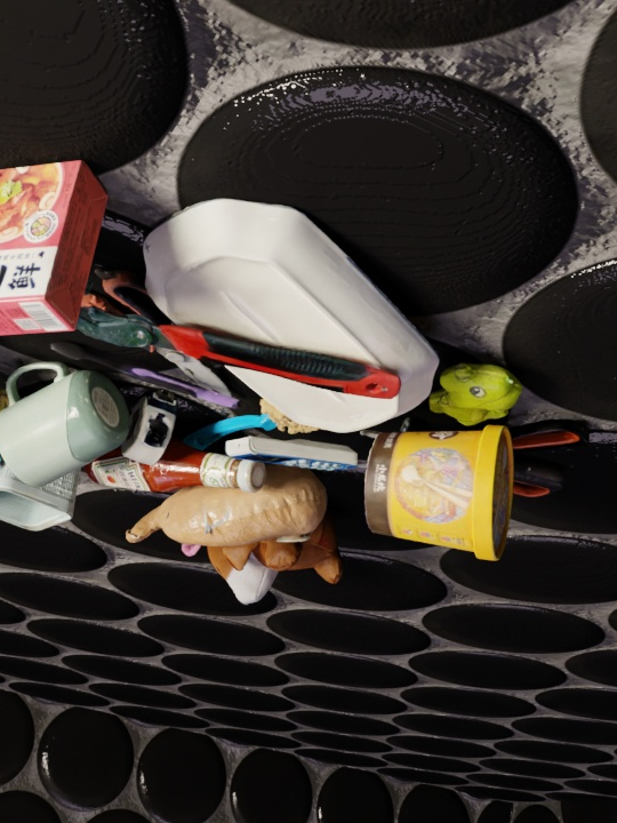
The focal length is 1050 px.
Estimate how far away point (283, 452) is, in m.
0.992
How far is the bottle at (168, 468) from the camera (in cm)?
107.2
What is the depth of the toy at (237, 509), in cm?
110.7
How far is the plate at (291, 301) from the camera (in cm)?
81.4
